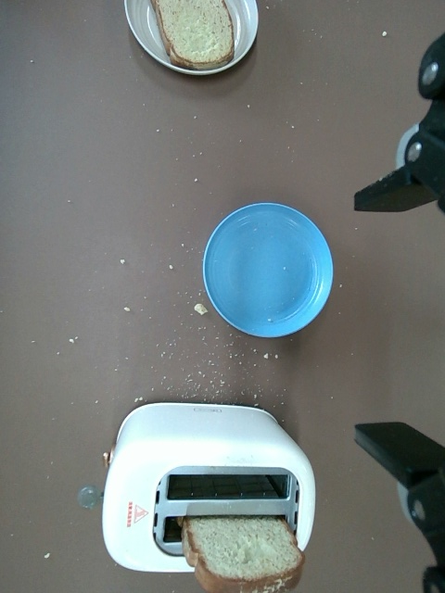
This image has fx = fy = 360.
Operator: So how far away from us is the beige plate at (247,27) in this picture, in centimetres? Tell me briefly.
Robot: Depth: 55.1 cm.
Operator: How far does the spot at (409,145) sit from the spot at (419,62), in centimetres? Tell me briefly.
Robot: Estimated: 68.2 cm.
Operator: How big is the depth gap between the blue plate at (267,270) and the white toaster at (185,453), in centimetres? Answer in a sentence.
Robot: The blue plate at (267,270) sits 18.4 cm further back.
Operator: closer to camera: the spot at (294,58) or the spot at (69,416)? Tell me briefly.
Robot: Should be the spot at (69,416).
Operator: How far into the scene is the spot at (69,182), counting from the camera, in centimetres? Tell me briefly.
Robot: Estimated at 50.7 cm.
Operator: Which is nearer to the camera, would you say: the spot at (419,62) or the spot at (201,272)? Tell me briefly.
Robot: Closer: the spot at (201,272)
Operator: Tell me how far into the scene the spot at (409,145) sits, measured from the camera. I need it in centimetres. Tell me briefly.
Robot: Approximately 10.5 cm.
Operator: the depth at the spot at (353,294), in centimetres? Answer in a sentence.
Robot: Its depth is about 57.5 cm.
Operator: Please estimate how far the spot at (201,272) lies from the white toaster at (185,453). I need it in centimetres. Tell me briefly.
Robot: About 25.8 cm apart.
